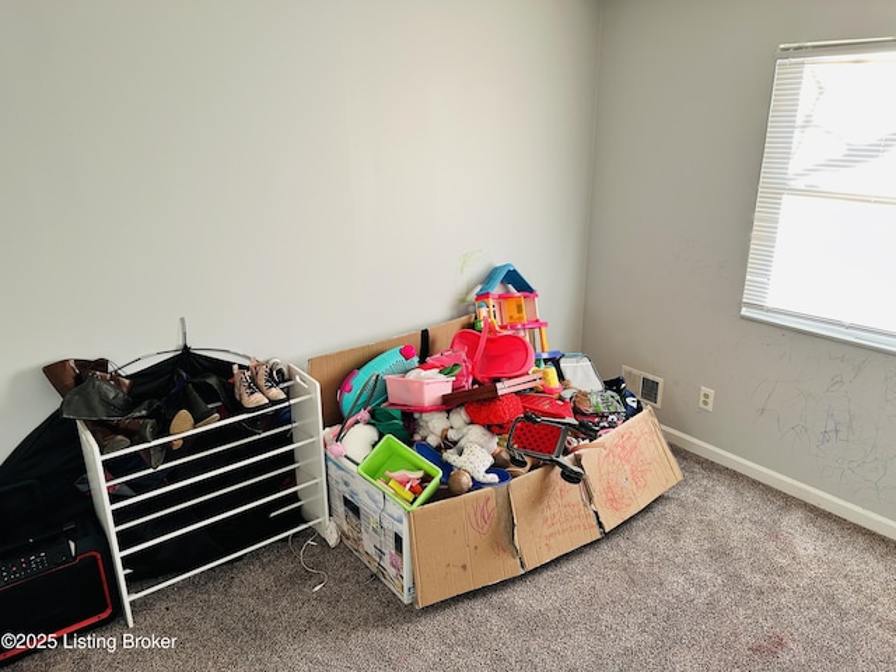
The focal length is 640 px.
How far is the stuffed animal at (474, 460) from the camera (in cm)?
218.6
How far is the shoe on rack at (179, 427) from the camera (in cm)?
193.7
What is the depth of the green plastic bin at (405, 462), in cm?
221.1
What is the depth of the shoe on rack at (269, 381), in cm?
219.9
